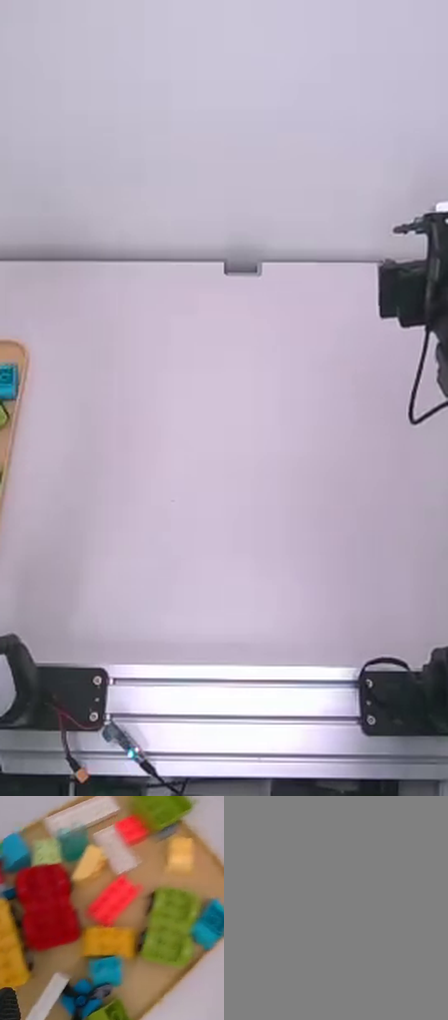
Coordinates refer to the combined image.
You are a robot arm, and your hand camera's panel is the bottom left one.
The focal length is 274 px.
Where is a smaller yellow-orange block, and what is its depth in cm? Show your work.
Location: (108, 942)
Edge pixels: (82, 941), (136, 943)
Apparent size = √((136 - 82)² + (943 - 941)²) = 54 px
Physical size ≈ 6.1 cm
Distance from the camera = focal length × physical size / apparent size = 274 × 6.1 / 54 = 31.0 cm
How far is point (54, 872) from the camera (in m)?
0.315
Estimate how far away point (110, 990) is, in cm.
29.4
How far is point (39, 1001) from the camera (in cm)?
25.8
